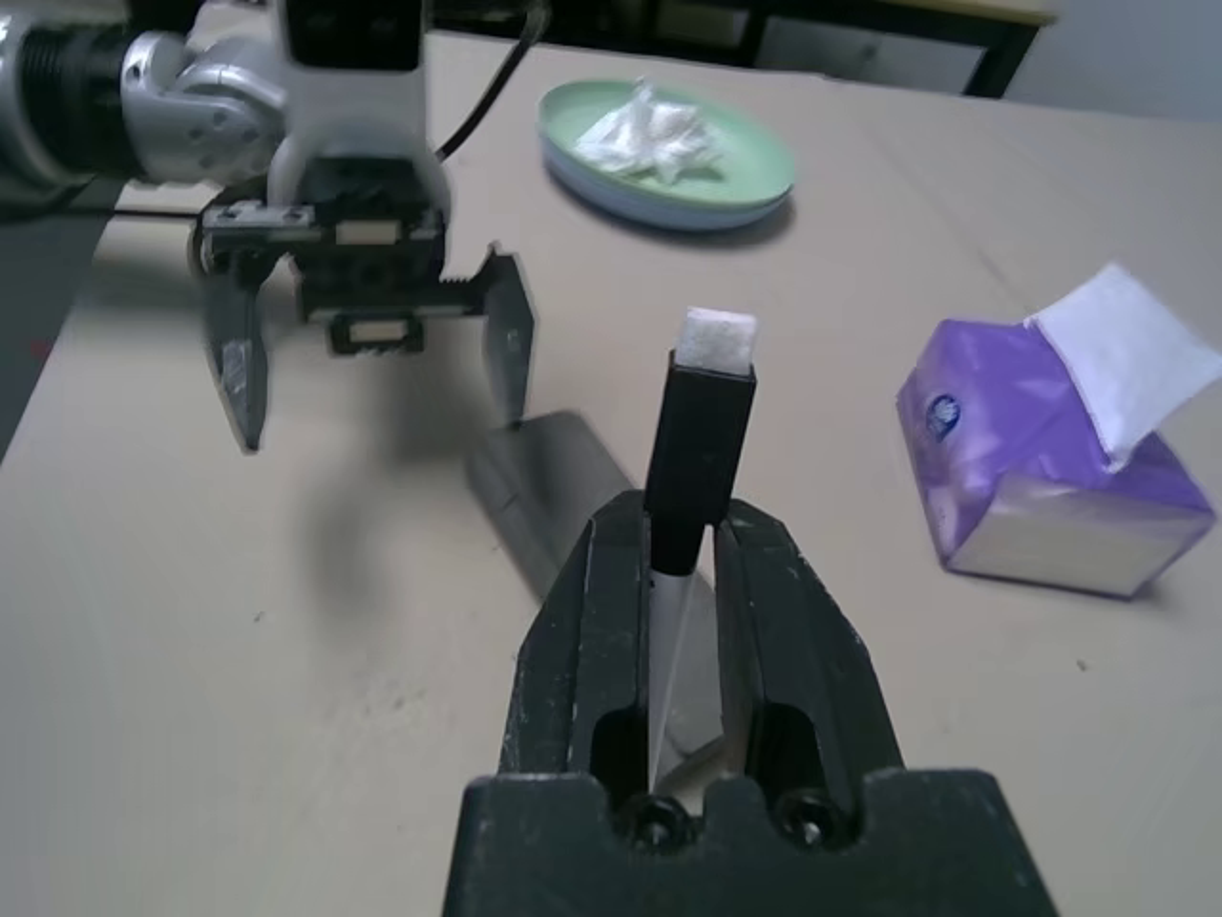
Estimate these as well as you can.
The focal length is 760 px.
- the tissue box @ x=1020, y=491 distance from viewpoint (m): 0.316
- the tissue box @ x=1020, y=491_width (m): 0.090
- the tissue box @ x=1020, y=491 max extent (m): 0.142
